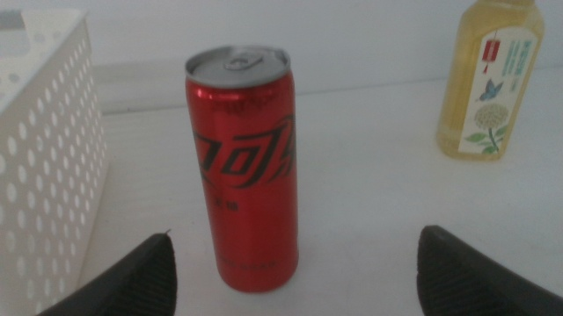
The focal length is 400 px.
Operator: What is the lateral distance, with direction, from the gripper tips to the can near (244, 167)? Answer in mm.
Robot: 23 left
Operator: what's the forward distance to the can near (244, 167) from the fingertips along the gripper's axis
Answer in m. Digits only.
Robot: 0.077
